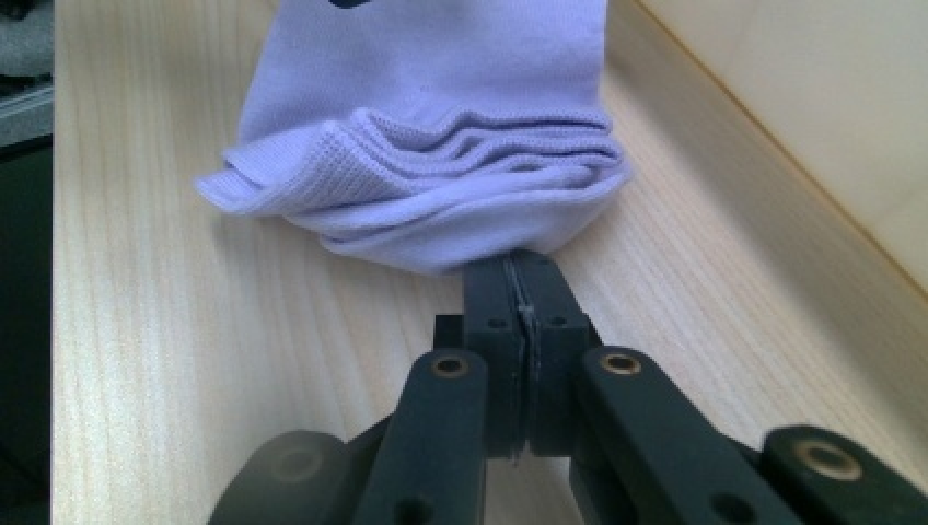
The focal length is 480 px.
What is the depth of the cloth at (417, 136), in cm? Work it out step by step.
Real size ≈ 8.2 cm
Endpoints: (241, 136), (609, 136)
Size in the image = 609 - 241 = 368 px
Distance = focal length × real size / size in the image = 480 × 8.2 / 368 = 10.7 cm
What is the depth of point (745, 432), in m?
0.099
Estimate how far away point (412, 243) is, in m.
0.091
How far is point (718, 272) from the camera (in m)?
0.116
